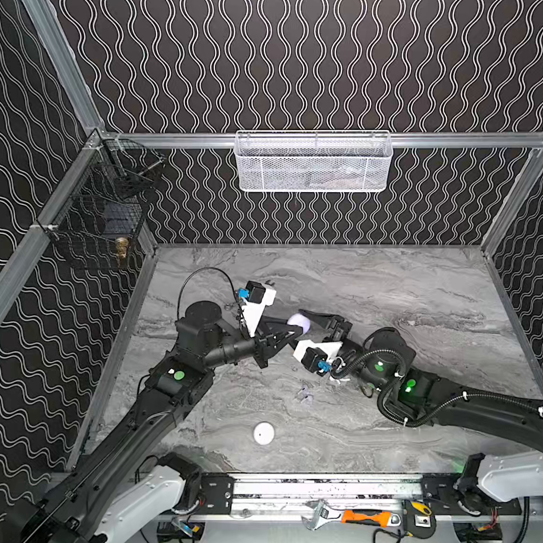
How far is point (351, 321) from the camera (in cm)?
104.6
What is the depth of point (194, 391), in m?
0.544
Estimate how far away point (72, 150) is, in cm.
86.9
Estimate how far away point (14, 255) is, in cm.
66.8
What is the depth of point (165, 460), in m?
0.666
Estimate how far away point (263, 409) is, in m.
0.879
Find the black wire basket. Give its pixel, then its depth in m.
(101, 214), 0.931 m
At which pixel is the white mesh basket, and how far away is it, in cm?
(343, 165), 96.5 cm
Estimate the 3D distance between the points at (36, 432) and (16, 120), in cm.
62.5
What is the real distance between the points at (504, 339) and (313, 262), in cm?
61.0
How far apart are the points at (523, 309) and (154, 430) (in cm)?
107.3
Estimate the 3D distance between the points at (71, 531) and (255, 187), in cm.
75.4
